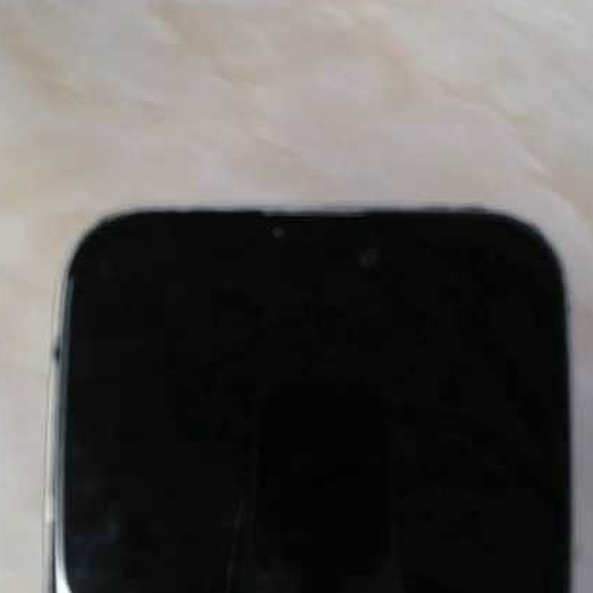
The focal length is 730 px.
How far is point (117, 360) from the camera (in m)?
0.094
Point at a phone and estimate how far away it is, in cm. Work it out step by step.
Position in the image: (309, 450)
Opposite edges: (51, 439), (569, 439)
Span in the image = 569 − 51 = 518 px
Real span ≈ 7.0 cm
Depth = focal length × real span ÷ span in the image = 730 × 7.0 ÷ 518 = 9.9 cm
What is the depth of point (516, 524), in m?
0.091
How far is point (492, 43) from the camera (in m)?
0.248
